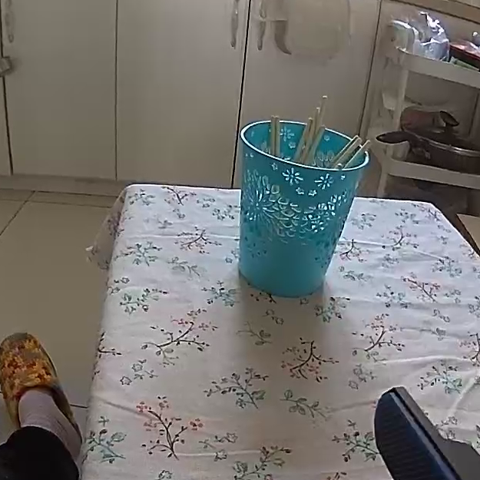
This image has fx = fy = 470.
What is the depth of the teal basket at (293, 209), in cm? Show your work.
True size ≈ 10.8 cm
Edges: (241, 208), (349, 210)
Size in the image = √((349 - 241)² + (210 - 208)²) = 108 px
Distance from the camera = focal length × true size / size in the image = 470 × 10.8 / 108 = 47.0 cm
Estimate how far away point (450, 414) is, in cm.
35.6
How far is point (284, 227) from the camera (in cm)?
44.6
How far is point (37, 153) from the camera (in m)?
1.474
